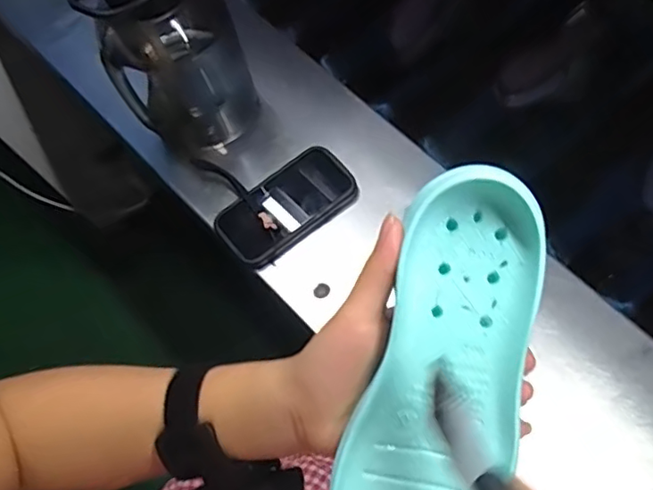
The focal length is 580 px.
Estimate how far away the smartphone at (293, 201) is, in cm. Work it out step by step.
Edge pixels: (230, 249), (345, 166)
Real span across the line of sight ≈ 15.8 cm
Span in pixels = sqrt((345 - 230)^2 + (249 - 166)^2) = 142 px
Depth = focal length * real span / span in pixels = 580 * 15.8 / 142 = 64.5 cm
